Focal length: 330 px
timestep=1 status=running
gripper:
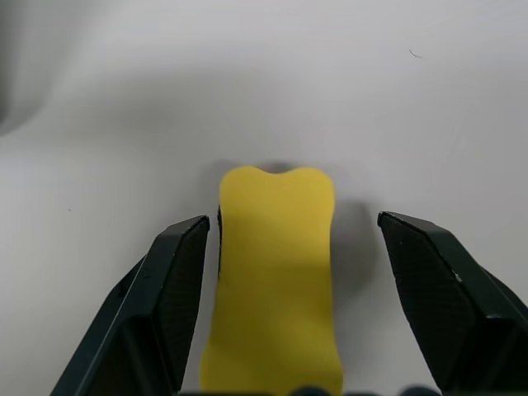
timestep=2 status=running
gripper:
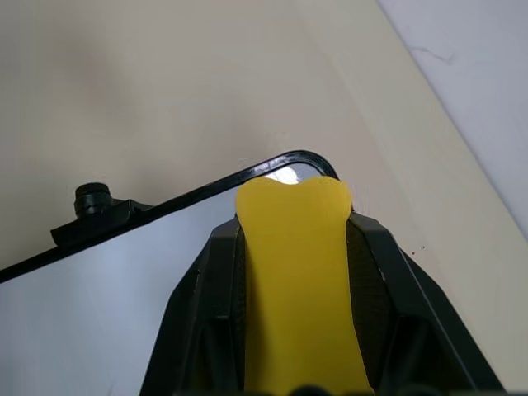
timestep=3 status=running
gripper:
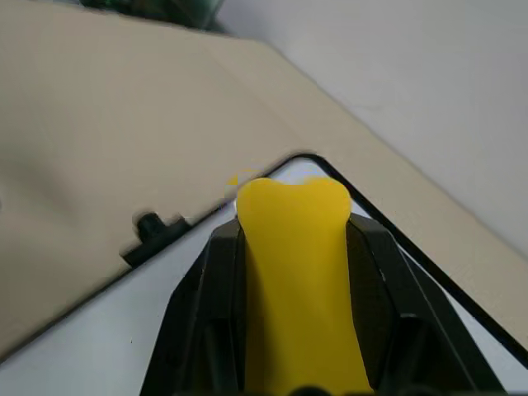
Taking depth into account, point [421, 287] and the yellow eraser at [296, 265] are 3.2 centimeters apart.
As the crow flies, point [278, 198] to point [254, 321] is 3.4 centimeters.
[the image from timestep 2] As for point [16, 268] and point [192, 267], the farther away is point [16, 268].
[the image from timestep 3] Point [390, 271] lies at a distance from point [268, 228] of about 3.5 centimeters.
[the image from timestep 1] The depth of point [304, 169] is 11.0 centimeters.
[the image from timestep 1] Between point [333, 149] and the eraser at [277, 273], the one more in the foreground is the eraser at [277, 273].
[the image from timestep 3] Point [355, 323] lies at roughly 8.3 centimeters from the camera.
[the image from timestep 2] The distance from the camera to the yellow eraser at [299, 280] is 8.5 centimeters.
